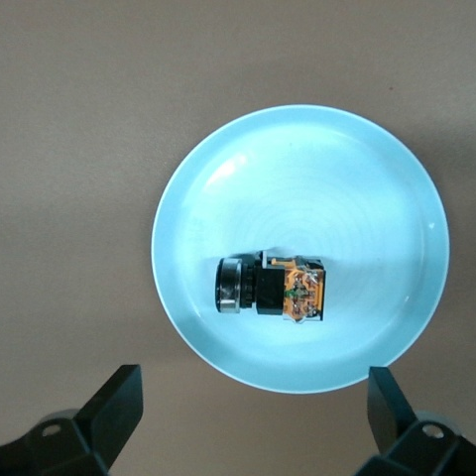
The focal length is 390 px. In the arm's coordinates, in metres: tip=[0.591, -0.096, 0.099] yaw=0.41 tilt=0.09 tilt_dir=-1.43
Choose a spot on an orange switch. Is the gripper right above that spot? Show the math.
Orange switch: pixel (274, 288)
Where the gripper would land: (265, 319)
Gap right in the image ≈ 0.005 m
Gap up in the image ≈ 0.023 m
Image right, in the arm's axes = (cos(yaw), sin(yaw)) = (cos(0.41), sin(0.41)) = (0.917, 0.399)
Image up, in the arm's axes = (-sin(yaw), cos(yaw)) = (-0.399, 0.917)
Move = gap right × image right + gap up × image up = 0.005 × (0.917, 0.399) + 0.023 × (-0.399, 0.917) = (-0.005, 0.023) m
Target = tip + move = (0.591, -0.096) + (-0.005, 0.023) = (0.586, -0.073) m
Distance to move = √((-0.005)² + 0.023²) = 0.024 m
Lined up (within 0.02 m)? 0.024 ≥ 0.02, so no
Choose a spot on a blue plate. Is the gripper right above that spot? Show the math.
Blue plate: pixel (197, 239)
Where the gripper would land: (265, 319)
Gap right in the image ≈ -0.046 m
Gap up in the image ≈ 0.048 m
Image right, in the arm's axes = (cos(yaw), sin(yaw)) = (cos(0.41), sin(0.41)) = (0.917, 0.399)
Image up, in the arm's axes = (-sin(yaw), cos(yaw)) = (-0.399, 0.917)
Move = gap right × image right + gap up × image up = -0.046 × (0.917, 0.399) + 0.048 × (-0.399, 0.917) = (-0.061, 0.026) m
Target = tip + move = (0.591, -0.096) + (-0.061, 0.026) = (0.530, -0.070) m
Distance to move = √((-0.061)² + 0.026²) = 0.066 m
Lined up (within 0.02 m)? 0.066 ≥ 0.02, so no
